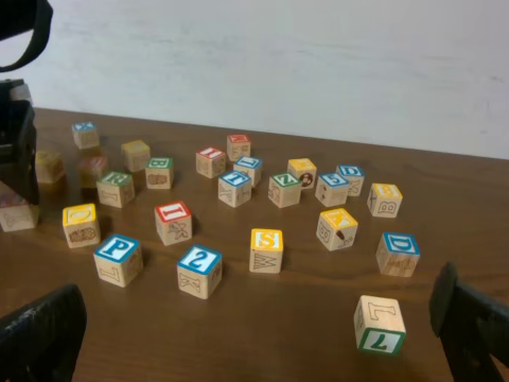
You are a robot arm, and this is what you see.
**With image rows numbered from the top starting at zero, is the row number of the yellow block at column 79, row 213 larger than that of the plain-faced cube at column 378, row 317?
1) no
2) yes**
1)

**Would cropping away the left half of this picture keep the plain-faced cube at column 378, row 317 in view?
1) yes
2) no**
1)

**Does a band rising from the image's bottom edge touch the plain-faced cube at column 378, row 317 before it touches the yellow block at column 79, row 213?
1) no
2) yes**
2)

**A hand sweeping in sideways from the right side of the frame would come level with which one first, the plain-faced cube at column 378, row 317 or the yellow block at column 79, row 213?
1) the yellow block
2) the plain-faced cube**
2)

**If the robot was trying to centre the yellow block at column 79, row 213, did its aim overshoot to the right?
1) yes
2) no**
1)

